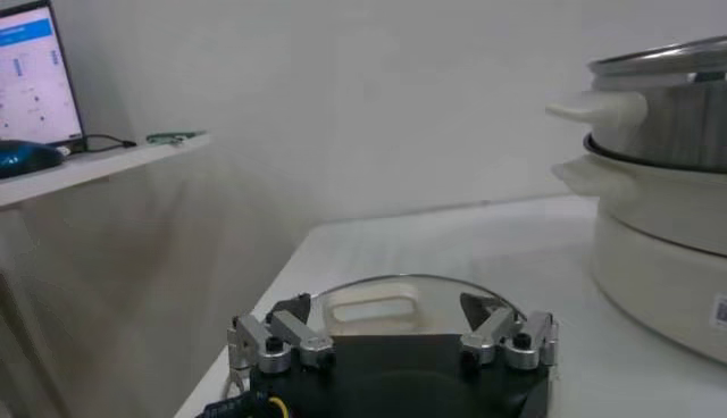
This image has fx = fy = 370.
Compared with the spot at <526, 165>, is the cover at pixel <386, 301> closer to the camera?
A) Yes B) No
A
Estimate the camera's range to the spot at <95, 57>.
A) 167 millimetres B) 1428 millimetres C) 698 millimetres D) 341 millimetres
C
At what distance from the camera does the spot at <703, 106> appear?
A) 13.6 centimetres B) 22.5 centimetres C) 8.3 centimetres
B
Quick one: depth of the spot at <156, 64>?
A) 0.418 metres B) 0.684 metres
B
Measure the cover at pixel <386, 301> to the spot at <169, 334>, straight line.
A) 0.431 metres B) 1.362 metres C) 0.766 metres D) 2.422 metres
C
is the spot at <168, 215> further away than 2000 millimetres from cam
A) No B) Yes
A
